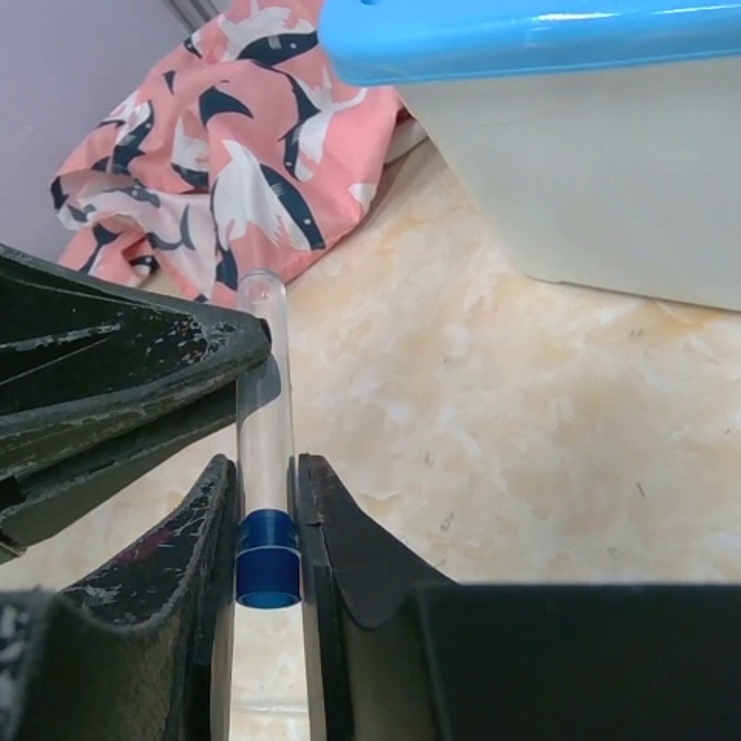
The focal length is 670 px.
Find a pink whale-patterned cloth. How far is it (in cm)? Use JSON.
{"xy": [213, 186], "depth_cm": 50.5}
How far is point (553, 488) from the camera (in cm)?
31.8
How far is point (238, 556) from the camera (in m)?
0.119
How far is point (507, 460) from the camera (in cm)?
33.8
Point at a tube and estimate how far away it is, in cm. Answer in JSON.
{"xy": [267, 570], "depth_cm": 11.6}
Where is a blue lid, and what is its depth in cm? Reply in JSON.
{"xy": [395, 42], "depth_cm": 24.5}
